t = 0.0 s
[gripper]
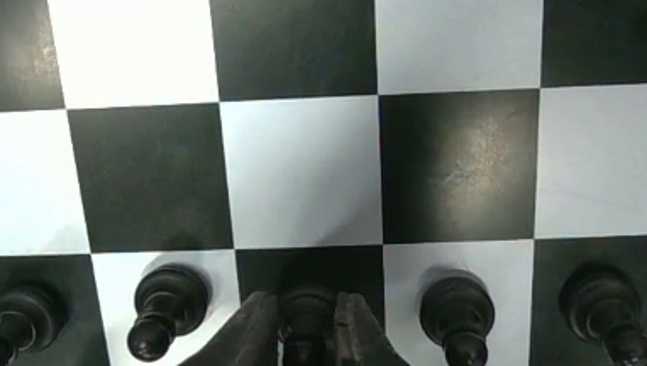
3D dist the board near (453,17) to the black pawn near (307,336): 0.069 m.
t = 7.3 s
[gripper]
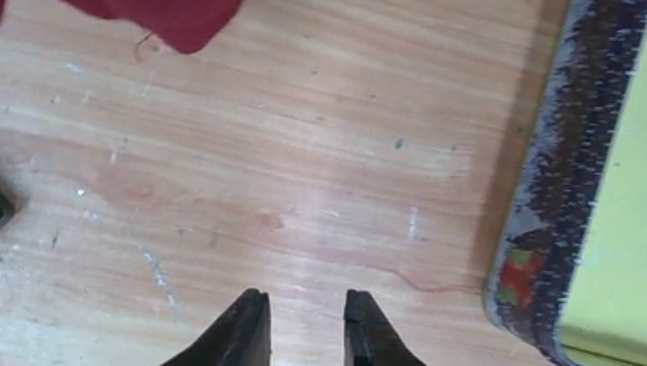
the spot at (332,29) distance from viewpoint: 0.252 m.
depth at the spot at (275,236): 0.252 m.
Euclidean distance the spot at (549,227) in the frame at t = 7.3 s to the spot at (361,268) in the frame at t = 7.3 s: 0.067 m.
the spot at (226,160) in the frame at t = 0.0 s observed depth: 0.149 m.
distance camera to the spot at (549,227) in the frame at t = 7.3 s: 0.230 m.
